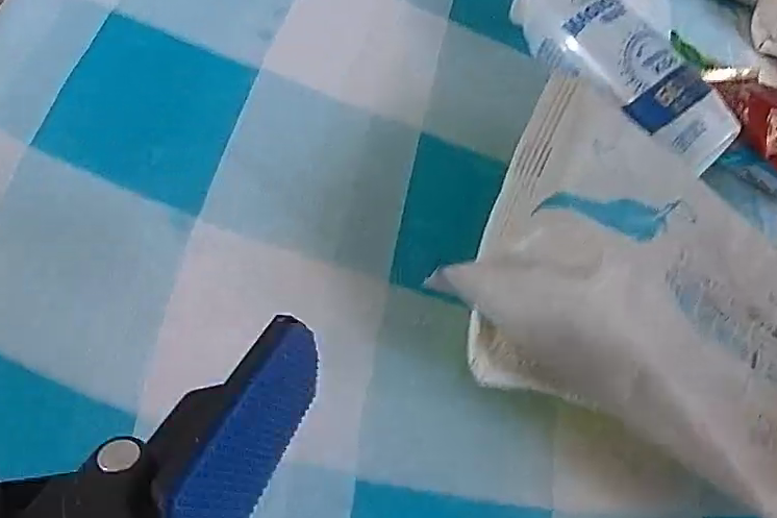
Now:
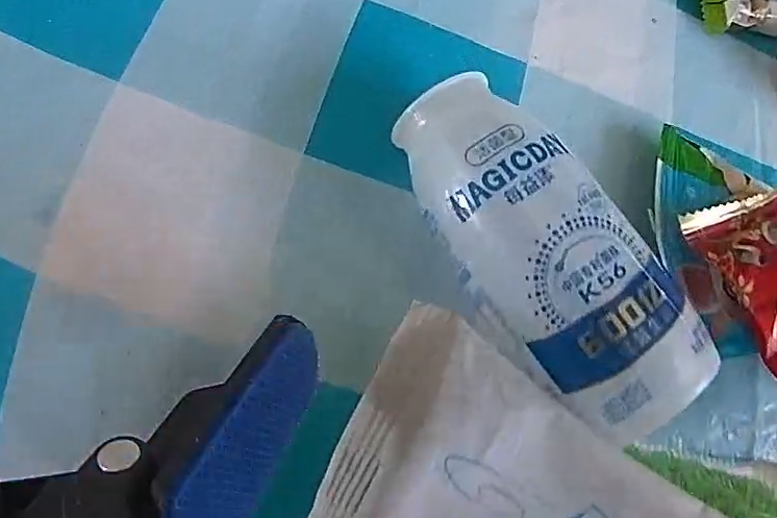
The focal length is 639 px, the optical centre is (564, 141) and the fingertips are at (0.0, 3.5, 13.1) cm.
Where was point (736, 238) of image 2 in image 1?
[732, 86]
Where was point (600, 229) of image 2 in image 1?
[657, 39]
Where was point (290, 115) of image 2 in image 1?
out of view
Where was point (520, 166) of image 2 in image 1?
[604, 6]
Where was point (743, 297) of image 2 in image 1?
[744, 117]
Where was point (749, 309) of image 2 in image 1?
[749, 126]
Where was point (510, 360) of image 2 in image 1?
[616, 109]
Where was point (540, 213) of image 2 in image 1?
[620, 30]
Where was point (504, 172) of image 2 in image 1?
[596, 8]
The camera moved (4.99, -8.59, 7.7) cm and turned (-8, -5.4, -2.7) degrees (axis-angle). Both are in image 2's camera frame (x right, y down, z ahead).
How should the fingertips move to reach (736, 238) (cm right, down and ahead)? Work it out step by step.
Same point in image 1: (732, 86)
Lens distortion: small
With the camera's turn undone = (732, 86) rotated by (8, 5.4, 2.7) degrees = (807, 1)
Disparity in y = 1 − 238 = -237 px
Pixels from centre = 1 − 141 = -140 px
Depth = (focal length × move down − pixels from centre × move ahead) / disparity = (639 × (-8.59) − (-140) × 7.7) / (-237) = (-5489.01 − (-1078)) / (-237) = -4411.01 / (-237) = 18.6 cm
Right of the camera ≈ 5.2 cm
Down from the camera ≈ 2.9 cm
Offset = (right, down, depth) − fingertips = (5.2, 2.9, 18.6) − (0.0, 3.5, 13.1) = (5.2, -0.6, 5.5) cm
Between the fingers? no
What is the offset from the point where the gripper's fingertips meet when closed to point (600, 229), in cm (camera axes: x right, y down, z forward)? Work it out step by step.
Same point in image 1: (657, 39)
Lens distortion: small
With the camera's turn undone = (657, 39) rotated by (8, 5.4, 2.7) degrees = (731, -52)
Disparity in y = -52 − 229 = -281 px
Pixels from centre = -52 − 141 = -193 px
Depth = (focal length × move down − pixels from centre × move ahead) / disparity = (639 × (-8.59) − (-193) × 7.7) / (-281) = (-5489.01 − (-1486.1)) / (-281) = -4002.91 / (-281) = 14.2 cm
Right of the camera = (x − centre x) × depth / focal length = (600 − 564) × 14.2 / 639 = 0.8 cm
Down from the camera = (y − centre y) × depth / focal length = (229 − 141) × 14.2 / 639 = 2.0 cm
Offset = (right, down, depth) − fingertips = (0.8, 2.0, 14.2) − (0.0, 3.5, 13.1) = (0.8, -1.5, 1.1) cm
Between the fingers? maybe
